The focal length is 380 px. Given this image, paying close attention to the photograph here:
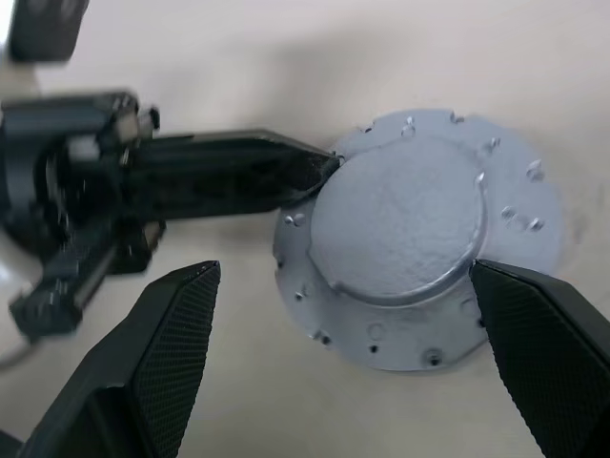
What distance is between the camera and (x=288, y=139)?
5.04 inches

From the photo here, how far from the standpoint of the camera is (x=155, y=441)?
6.1cm

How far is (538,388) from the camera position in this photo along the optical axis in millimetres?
69

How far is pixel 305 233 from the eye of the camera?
13.8 cm

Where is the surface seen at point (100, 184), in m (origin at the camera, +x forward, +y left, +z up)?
(0.110, 0.059, 0.013)

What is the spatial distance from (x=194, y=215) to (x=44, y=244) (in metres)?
0.044

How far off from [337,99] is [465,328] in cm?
13.7

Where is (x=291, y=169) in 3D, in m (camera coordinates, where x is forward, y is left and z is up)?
(0.125, 0.003, 0.020)

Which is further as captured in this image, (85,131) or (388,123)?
(388,123)

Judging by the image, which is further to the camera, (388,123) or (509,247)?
(388,123)

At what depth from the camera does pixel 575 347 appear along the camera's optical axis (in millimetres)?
62

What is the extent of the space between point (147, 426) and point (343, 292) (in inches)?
3.01

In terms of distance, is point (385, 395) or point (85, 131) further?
point (385, 395)

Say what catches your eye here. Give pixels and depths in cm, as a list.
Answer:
- lid [410, 230]: 11.7 cm

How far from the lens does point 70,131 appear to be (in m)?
0.100

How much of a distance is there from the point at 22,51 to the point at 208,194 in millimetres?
74

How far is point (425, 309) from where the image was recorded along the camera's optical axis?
112 millimetres

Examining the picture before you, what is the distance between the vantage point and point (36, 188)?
0.325 ft
